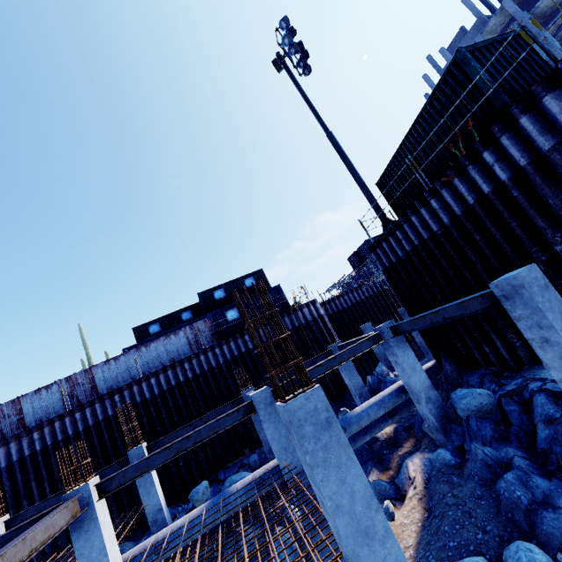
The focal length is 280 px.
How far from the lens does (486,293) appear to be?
20.6ft

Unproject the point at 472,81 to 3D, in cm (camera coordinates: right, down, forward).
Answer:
(531, -552, 785)

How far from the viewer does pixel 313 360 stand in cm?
1436

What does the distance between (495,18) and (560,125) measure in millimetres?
49235

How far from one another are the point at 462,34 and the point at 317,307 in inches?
2268

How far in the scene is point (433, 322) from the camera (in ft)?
26.3

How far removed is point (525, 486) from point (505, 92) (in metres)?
9.39

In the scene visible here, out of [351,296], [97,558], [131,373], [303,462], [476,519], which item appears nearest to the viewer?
[303,462]

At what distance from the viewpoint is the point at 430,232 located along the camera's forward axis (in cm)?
971

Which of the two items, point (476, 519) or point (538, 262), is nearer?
point (476, 519)

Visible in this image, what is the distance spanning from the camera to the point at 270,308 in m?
4.59

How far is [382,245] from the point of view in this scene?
12173 mm

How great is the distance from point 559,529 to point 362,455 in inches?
319

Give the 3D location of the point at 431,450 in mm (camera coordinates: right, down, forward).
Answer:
(5126, 5764, 9611)

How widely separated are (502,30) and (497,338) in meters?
53.6

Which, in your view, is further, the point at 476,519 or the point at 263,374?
the point at 263,374

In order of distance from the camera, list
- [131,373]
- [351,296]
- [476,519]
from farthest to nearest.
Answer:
[351,296] → [131,373] → [476,519]

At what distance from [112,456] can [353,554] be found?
53.9ft

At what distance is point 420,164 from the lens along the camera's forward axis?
35.1 feet

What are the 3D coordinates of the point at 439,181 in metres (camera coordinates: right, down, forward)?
(4.85, -3.03, 8.64)

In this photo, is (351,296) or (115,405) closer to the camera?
(115,405)

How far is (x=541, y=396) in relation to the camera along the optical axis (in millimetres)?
6723

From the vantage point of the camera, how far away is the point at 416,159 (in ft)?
35.3
